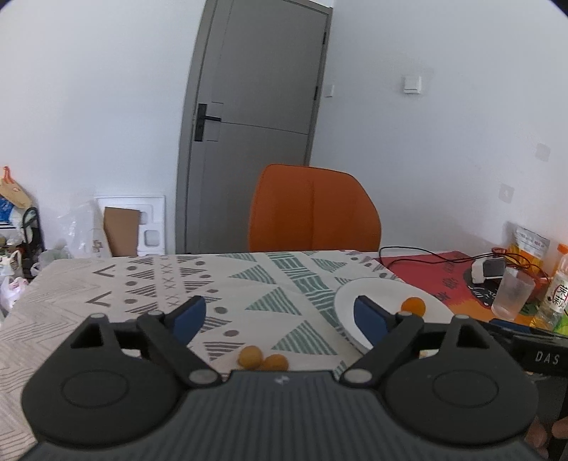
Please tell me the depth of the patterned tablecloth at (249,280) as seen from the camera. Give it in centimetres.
42.9 centimetres
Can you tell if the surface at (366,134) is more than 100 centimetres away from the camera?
yes
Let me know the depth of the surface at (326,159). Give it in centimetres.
161.5 centimetres
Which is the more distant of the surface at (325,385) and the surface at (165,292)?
the surface at (165,292)
